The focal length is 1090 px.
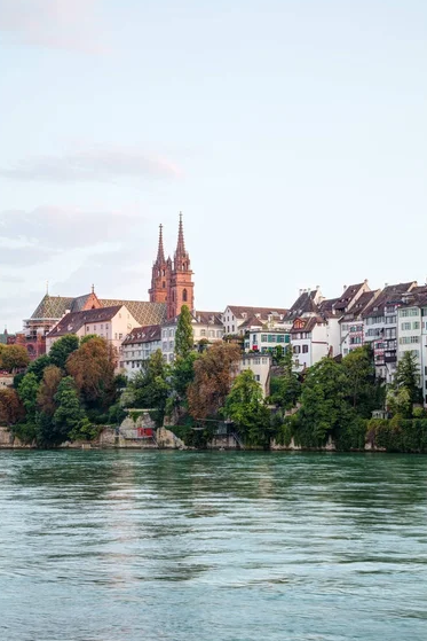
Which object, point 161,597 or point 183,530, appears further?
point 183,530

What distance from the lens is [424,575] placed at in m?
31.7

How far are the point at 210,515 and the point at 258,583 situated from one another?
1680cm

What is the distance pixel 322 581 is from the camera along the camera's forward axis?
30.9 meters

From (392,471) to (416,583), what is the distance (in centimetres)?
4367

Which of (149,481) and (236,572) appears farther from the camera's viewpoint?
(149,481)

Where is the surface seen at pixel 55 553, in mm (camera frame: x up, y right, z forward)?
(-7767, -5278, 36282)

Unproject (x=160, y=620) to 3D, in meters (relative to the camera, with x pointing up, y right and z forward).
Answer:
(-7.36, -1.29, 26.63)

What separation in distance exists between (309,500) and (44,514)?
527 inches

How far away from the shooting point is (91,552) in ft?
120

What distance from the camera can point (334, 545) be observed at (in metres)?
37.6

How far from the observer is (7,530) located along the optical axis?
42187 mm

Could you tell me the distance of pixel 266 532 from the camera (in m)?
41.3

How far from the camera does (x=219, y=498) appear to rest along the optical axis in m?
56.2

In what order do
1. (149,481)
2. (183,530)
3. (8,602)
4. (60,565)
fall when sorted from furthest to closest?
(149,481) > (183,530) > (60,565) > (8,602)

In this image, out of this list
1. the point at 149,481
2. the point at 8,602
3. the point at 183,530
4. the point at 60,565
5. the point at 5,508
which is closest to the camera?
the point at 8,602

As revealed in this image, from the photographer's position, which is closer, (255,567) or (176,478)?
(255,567)

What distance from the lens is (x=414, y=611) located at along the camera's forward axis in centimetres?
2733

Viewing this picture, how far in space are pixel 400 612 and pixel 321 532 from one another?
13.7 metres

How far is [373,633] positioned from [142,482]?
44.7 m

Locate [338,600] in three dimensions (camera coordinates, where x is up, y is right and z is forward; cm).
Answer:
(-736, 329, 2863)

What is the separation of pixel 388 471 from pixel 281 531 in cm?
3340

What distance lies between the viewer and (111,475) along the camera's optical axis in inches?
3027
